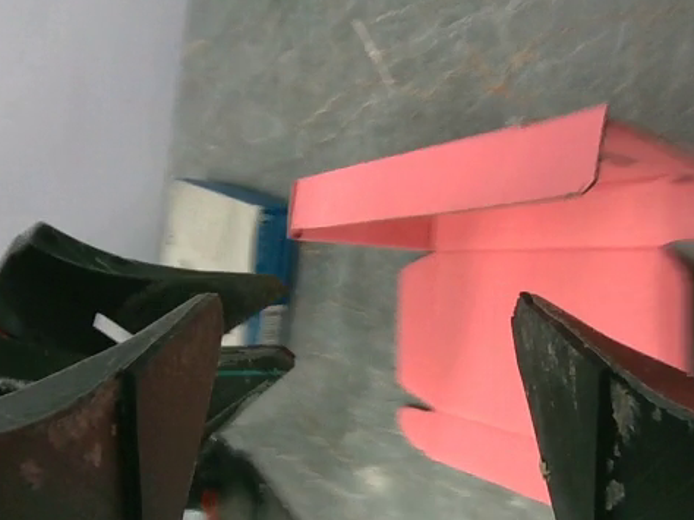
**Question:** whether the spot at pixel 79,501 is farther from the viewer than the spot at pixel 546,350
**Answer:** nope

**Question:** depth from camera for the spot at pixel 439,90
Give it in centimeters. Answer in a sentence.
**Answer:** The camera sees the spot at pixel 439,90 at a depth of 28.8cm.

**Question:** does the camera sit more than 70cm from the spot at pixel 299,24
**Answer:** nope

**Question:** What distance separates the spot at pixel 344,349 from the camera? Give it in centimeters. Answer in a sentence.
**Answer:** Seen from the camera, the spot at pixel 344,349 lies at a depth of 35.4cm.

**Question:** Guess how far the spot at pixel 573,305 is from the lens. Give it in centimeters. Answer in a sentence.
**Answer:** The spot at pixel 573,305 sits 22.2cm from the camera.

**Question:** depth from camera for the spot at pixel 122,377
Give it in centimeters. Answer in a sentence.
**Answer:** In this image, the depth of the spot at pixel 122,377 is roughly 9.6cm.

